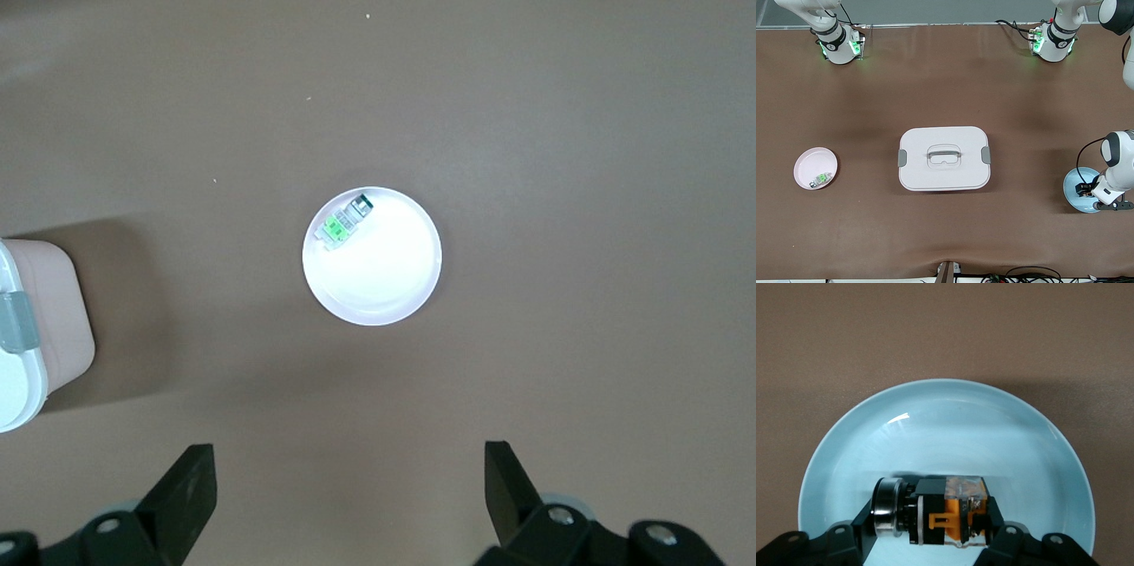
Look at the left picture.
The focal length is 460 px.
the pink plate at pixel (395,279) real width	18.7 centimeters
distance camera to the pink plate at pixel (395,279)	62.2 centimeters
